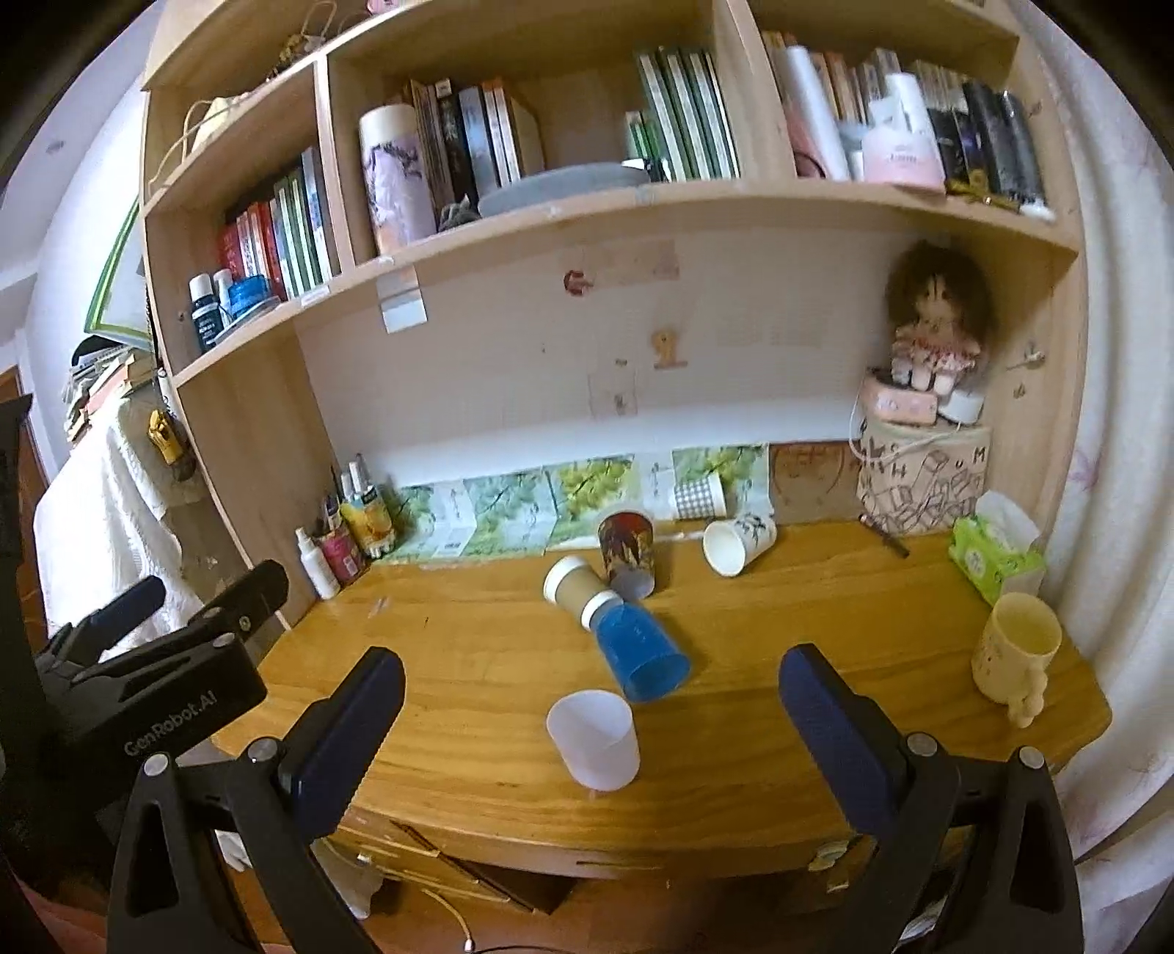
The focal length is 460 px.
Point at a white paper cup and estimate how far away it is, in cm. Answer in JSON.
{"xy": [737, 541], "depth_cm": 54.7}
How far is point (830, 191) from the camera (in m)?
0.25
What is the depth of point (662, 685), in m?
0.43
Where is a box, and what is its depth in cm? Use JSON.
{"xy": [928, 410], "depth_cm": 49.3}
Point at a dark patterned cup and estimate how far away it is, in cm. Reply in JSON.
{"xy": [628, 551], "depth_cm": 56.3}
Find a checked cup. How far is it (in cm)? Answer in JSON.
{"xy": [700, 495], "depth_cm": 67.1}
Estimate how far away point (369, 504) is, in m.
0.74
